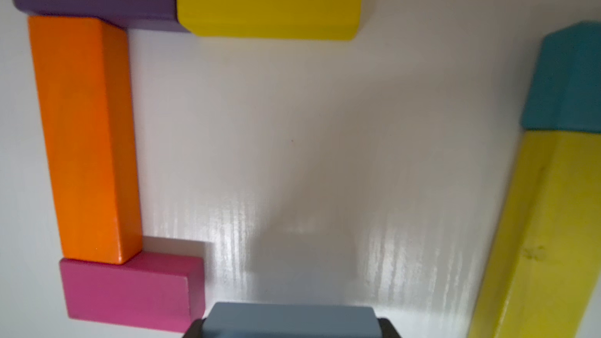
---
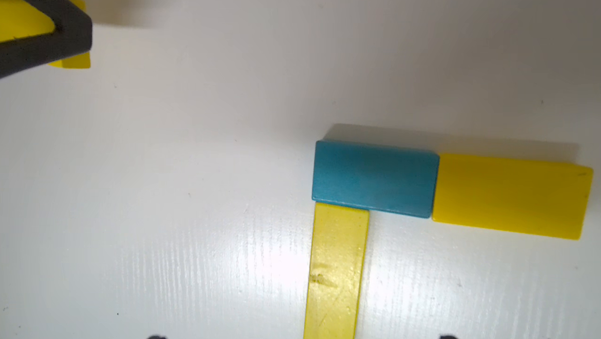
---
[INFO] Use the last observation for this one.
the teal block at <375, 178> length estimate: 6 cm
